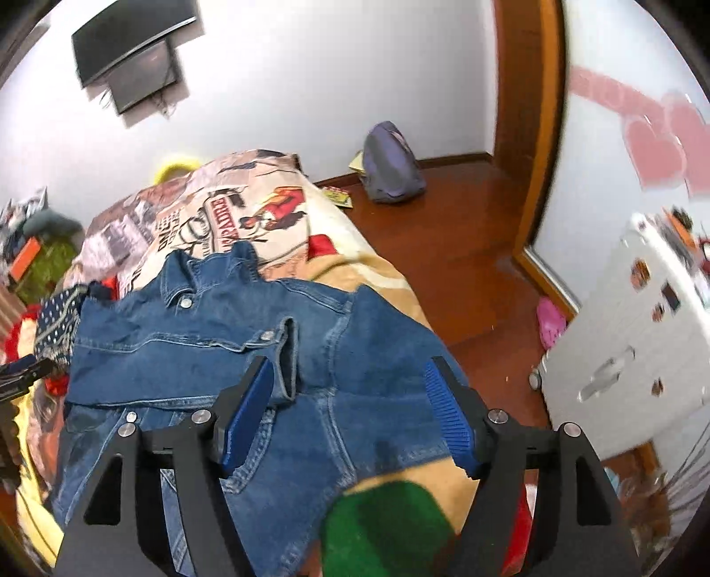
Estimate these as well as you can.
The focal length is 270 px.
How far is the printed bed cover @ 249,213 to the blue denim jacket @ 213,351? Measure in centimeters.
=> About 39.7 centimeters apart.
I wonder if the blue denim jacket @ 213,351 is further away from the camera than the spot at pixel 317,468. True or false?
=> True.
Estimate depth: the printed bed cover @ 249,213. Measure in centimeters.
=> About 60.1 centimeters from the camera.
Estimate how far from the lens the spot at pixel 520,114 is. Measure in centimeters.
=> Maybe 119.3 centimeters.
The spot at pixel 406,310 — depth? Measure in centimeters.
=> Estimated at 35.9 centimeters.
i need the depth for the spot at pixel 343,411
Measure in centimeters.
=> About 24.6 centimeters.
